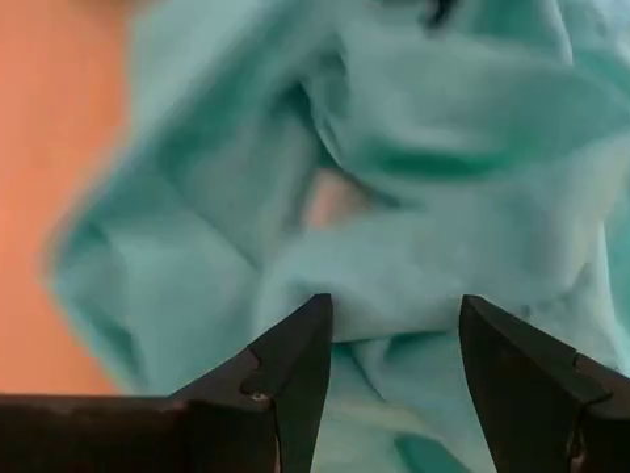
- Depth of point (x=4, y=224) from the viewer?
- 152 millimetres.
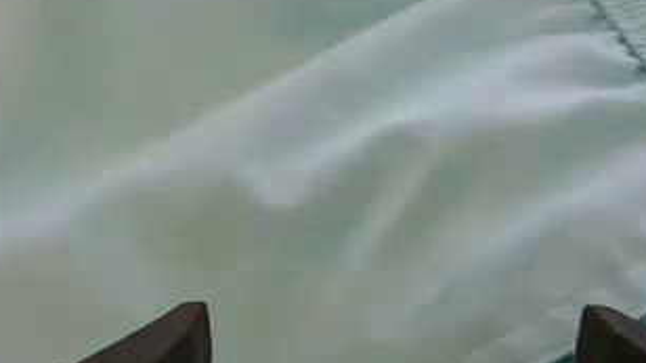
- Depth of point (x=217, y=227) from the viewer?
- 194 millimetres.
